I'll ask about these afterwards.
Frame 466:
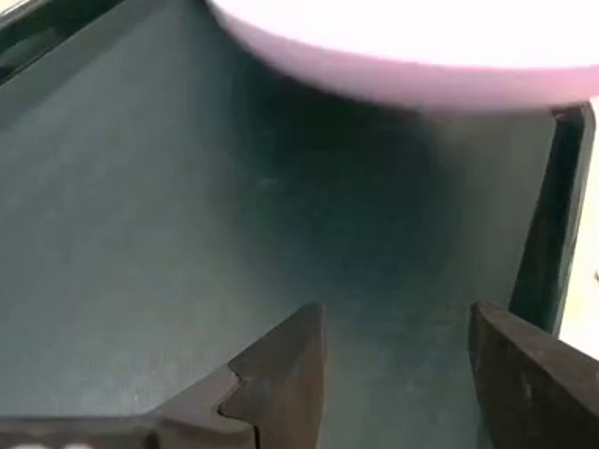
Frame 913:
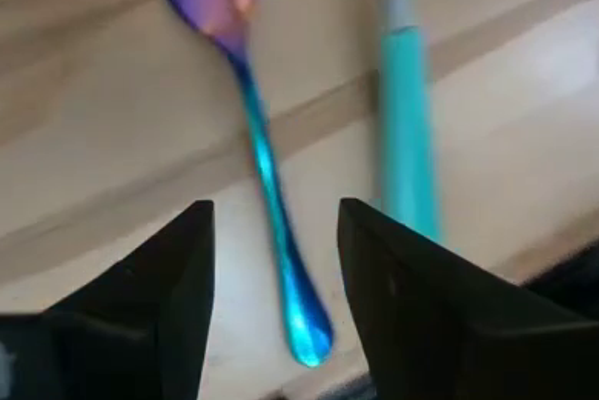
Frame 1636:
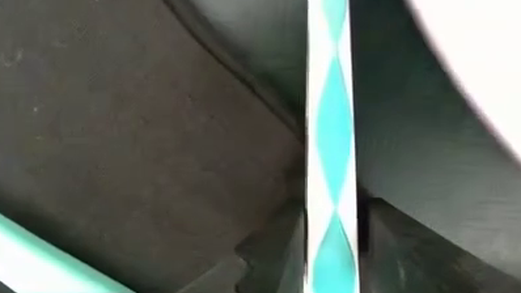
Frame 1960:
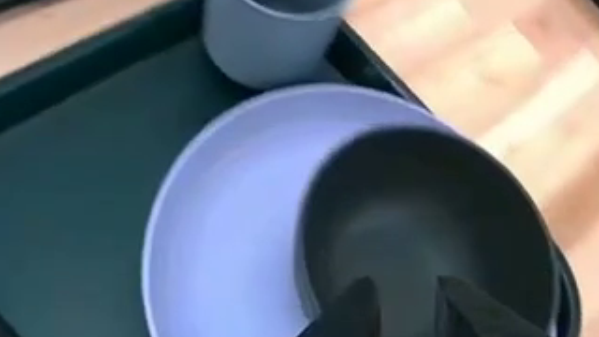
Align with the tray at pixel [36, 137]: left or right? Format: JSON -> {"result": "left"}
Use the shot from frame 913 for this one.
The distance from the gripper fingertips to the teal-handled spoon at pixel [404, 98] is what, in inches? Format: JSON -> {"result_in": 2.6}
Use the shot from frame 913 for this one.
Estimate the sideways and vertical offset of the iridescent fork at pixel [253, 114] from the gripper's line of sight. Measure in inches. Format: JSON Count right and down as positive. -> {"right_in": -0.2, "down_in": -0.5}
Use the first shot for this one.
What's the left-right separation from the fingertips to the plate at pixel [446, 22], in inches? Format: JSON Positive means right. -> {"right_in": 1.6}
